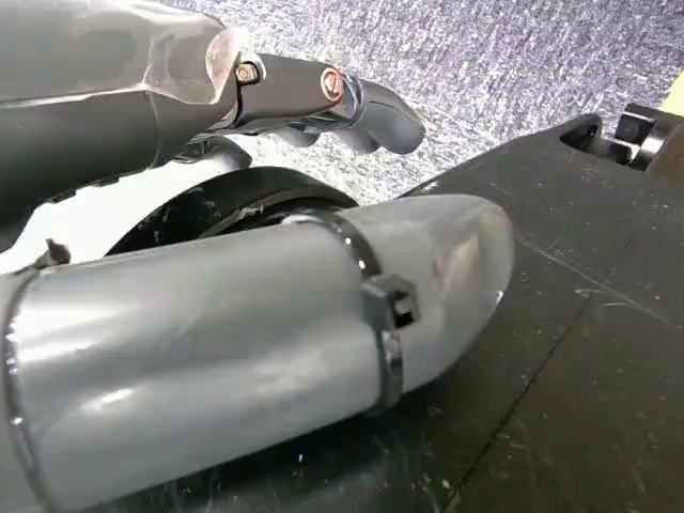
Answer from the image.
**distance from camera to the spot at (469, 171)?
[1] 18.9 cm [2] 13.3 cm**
2

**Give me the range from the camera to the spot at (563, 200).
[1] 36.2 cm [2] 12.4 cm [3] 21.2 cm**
2

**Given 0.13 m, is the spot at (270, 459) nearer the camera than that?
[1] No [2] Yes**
2

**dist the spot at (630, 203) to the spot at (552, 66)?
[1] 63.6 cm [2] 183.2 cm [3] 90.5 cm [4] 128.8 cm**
1

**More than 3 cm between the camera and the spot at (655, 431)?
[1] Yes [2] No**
1

